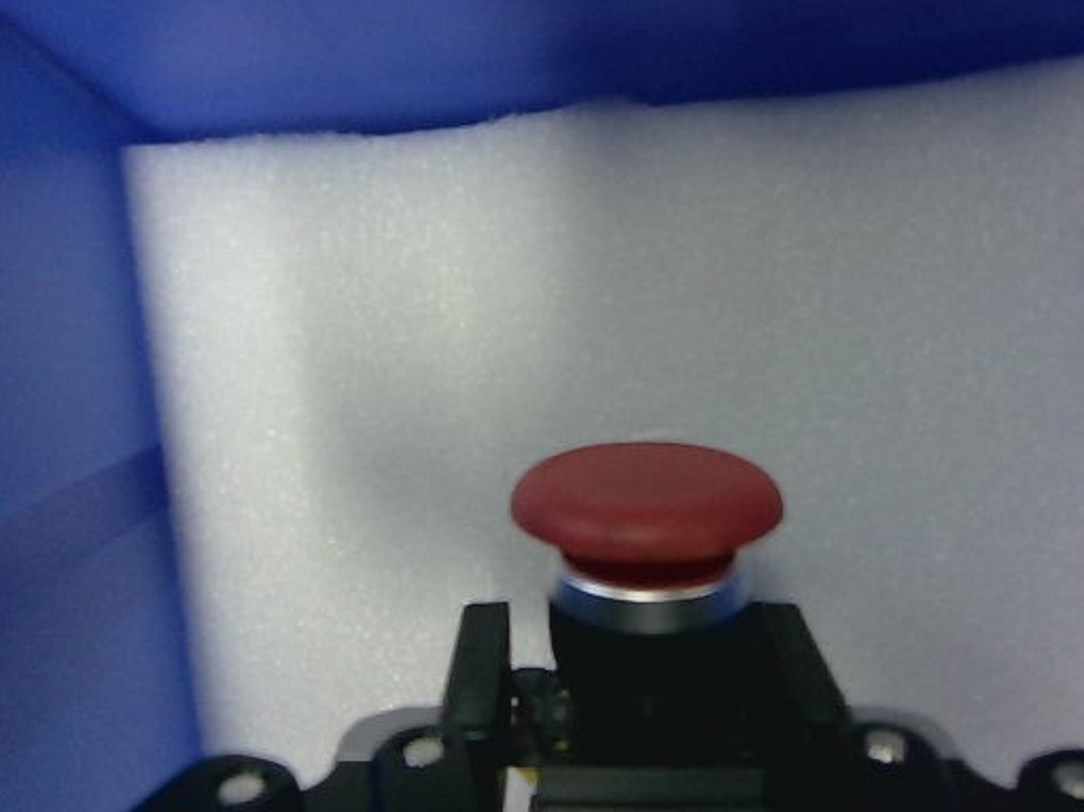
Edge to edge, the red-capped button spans 3.8 cm.
